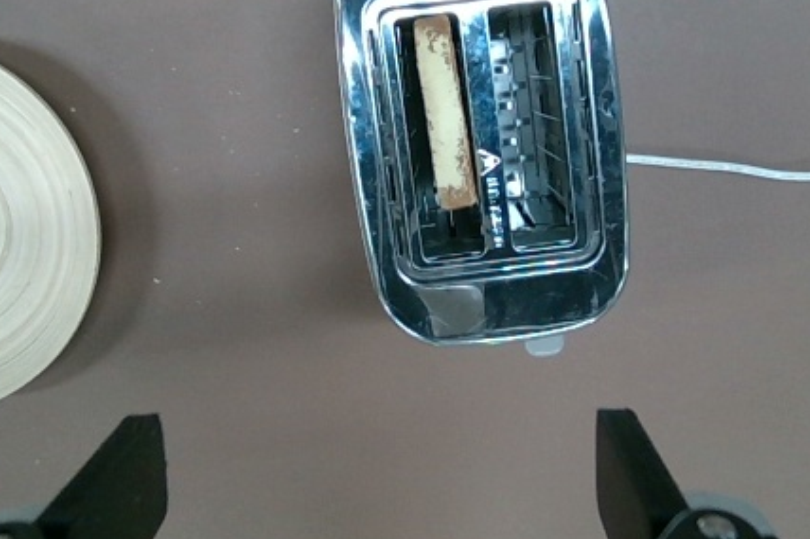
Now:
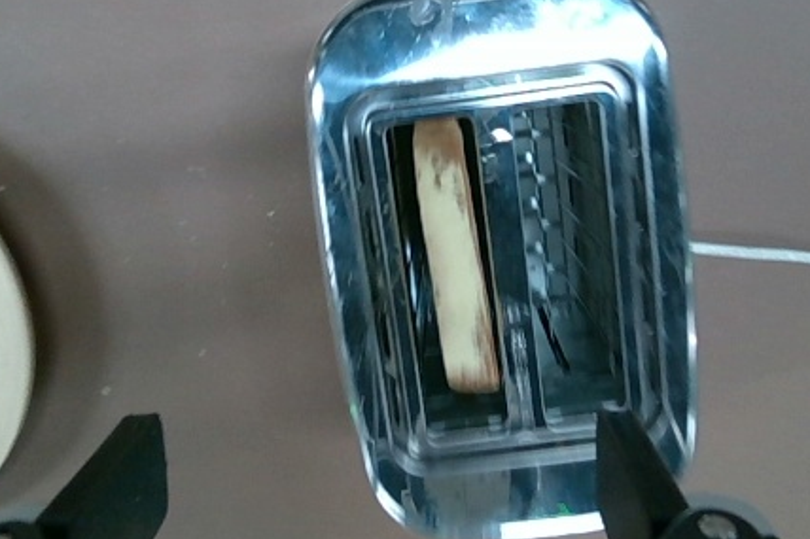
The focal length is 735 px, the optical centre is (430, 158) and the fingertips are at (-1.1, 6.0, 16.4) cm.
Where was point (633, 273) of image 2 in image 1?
[578, 134]
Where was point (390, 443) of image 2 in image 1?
[395, 263]
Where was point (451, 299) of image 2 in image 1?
[441, 131]
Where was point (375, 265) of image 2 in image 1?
[385, 128]
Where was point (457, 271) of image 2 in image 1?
[445, 109]
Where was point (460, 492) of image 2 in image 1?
[449, 303]
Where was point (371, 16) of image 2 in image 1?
out of view
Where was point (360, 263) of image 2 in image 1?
[374, 124]
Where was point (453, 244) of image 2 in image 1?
[442, 89]
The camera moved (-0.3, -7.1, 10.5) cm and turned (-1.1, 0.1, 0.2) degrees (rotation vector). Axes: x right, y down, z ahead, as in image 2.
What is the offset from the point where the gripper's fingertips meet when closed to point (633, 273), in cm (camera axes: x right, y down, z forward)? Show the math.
Match in image 1: (578, 134)
Lens distortion: small
Without the rotation = (578, 134) rotated by (1.1, -0.1, -0.2) degrees = (577, 119)
Shift in y = 119 − 273 = -154 px
Pixels from centre = 119 − 158 = -39 px
Depth = (focal length × move down − pixels from centre × move ahead) / shift = (735 × (-7.1) − (-39) × 10.5) / (-154) = (-5218.5 − (-409.5)) / (-154) = -4809 / (-154) = 31.2 cm
Right of the camera = (x − centre x) × depth / focal length = (633 − 430) × 31.2 / 735 = 8.6 cm
Down from the camera = (y − centre y) × depth / focal length = (273 − 158) × 31.2 / 735 = 4.9 cm
Offset = (right, down, depth) − fingertips = (8.6, 4.9, 31.2) − (-1.1, 6.0, 16.4) = (9.7, -1.1, 14.8) cm
Between the fingers? no
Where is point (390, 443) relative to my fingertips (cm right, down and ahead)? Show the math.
Match in image 1: (395, 263)
Lens distortion: small
Without the rotation = (395, 263) rotated by (1.1, -0.1, -0.2) degrees = (394, 249)
Shift in y = 249 − 443 = -194 px
Pixels from centre = 249 − 158 = 91 px
Depth = (focal length × move down − pixels from centre × move ahead) / shift = (735 × (-7.1) − 91 × 10.5) / (-194) = (-5218.5 − 955.5) / (-194) = -6174 / (-194) = 31.8 cm
Right of the camera = (x − centre x) × depth / focal length = (390 − 430) × 31.8 / 735 = -1.7 cm
Down from the camera = (y − centre y) × depth / focal length = (443 − 158) × 31.8 / 735 = 12.3 cm
Offset = (right, down, depth) − fingertips = (-1.7, 12.3, 31.8) − (-1.1, 6.0, 16.4) = (-0.6, 6.3, 15.4) cm
Between the fingers? no
